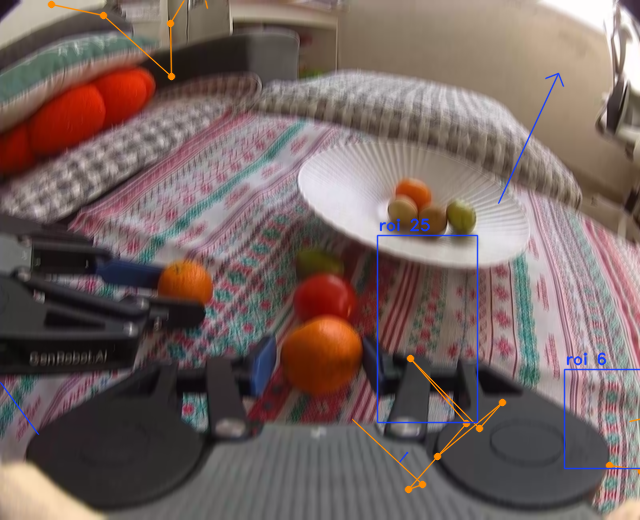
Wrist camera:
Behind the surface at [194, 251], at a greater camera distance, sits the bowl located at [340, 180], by 4.5cm.
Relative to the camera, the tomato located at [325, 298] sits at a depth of 16.8cm.
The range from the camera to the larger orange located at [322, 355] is 13.2cm.
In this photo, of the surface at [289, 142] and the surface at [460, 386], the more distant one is the surface at [289, 142].
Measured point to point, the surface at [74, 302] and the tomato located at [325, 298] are 12.8cm apart.
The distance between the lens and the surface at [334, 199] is 24.3cm.
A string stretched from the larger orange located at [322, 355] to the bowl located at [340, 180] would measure 18.6cm.
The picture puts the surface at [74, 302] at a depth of 8.9cm.
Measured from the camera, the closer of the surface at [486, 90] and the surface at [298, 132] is the surface at [298, 132].
